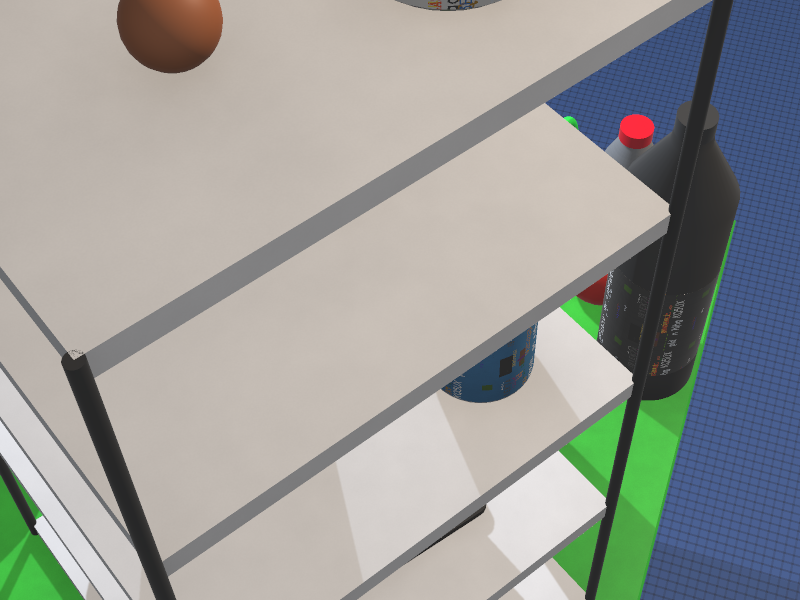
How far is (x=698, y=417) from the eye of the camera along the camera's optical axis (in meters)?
2.042

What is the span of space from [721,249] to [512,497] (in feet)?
0.868

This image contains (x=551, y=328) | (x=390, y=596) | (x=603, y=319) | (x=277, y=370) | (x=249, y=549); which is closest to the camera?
(x=277, y=370)

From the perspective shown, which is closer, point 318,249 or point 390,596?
point 318,249

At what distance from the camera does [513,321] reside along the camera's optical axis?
2.085 ft

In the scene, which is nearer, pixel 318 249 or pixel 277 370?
pixel 277 370

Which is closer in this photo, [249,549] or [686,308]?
[249,549]

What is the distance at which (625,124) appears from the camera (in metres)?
1.182

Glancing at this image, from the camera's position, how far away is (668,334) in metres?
1.094

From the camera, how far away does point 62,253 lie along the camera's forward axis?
1.526 ft

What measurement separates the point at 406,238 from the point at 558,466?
1.087ft

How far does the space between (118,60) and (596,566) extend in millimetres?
614

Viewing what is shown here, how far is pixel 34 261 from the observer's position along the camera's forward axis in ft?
1.520

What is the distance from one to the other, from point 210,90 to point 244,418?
0.539 ft

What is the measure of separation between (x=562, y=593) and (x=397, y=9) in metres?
0.635

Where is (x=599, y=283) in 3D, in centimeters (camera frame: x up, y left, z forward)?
(1.5, -17.8, 118.9)

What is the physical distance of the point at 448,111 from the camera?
1.649 ft

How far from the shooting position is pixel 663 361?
1.126m

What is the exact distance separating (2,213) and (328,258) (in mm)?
213

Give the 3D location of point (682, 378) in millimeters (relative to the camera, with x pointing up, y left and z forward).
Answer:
(-69, -247, 1165)

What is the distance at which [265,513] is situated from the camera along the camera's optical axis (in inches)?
29.58

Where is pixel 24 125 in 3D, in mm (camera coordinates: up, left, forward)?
(66, 142, 503)

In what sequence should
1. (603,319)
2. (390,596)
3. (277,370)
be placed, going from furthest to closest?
(603,319) > (390,596) > (277,370)
